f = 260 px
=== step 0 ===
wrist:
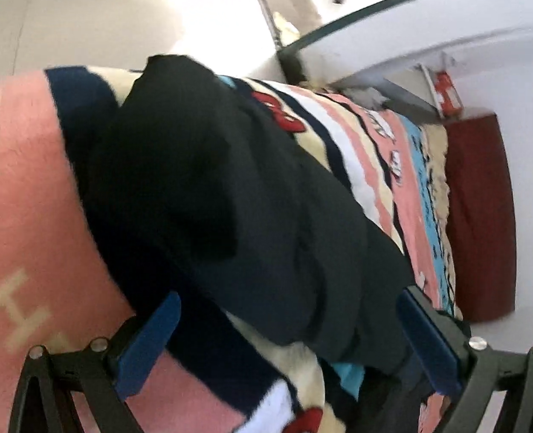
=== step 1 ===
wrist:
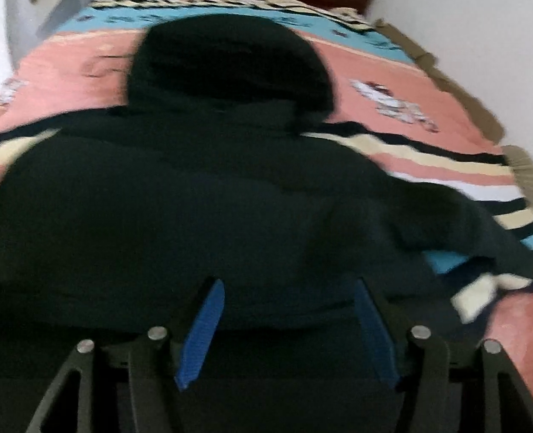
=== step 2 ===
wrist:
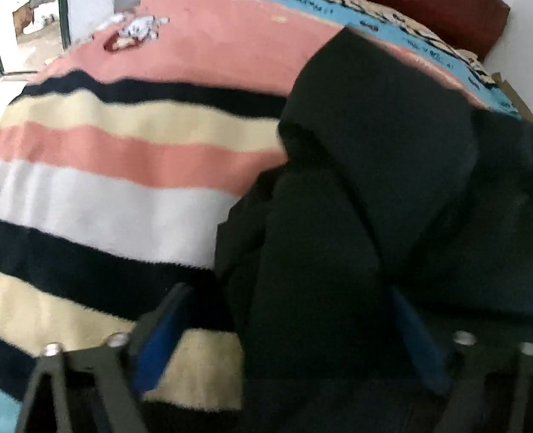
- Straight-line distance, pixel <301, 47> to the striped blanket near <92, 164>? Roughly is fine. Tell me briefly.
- They're about 35 cm apart.
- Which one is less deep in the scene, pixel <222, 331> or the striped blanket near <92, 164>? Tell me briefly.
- Looks like pixel <222, 331>.
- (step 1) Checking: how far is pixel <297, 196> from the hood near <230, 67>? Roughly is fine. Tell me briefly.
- I'd say 21 cm.
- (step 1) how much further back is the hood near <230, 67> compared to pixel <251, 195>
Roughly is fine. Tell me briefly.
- The hood near <230, 67> sits 6 cm further back.
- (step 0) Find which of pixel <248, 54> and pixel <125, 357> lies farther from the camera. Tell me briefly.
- I'd go with pixel <248, 54>.
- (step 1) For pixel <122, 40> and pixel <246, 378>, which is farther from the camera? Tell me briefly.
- Pixel <122, 40>.
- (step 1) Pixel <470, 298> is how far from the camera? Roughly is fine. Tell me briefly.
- Approximately 27 cm.
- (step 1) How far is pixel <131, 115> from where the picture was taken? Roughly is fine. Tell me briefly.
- Somewhere near 29 cm.
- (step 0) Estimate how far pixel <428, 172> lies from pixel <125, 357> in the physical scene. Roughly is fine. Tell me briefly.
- ~146 cm
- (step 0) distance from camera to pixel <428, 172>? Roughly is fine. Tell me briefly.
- Approximately 118 cm.
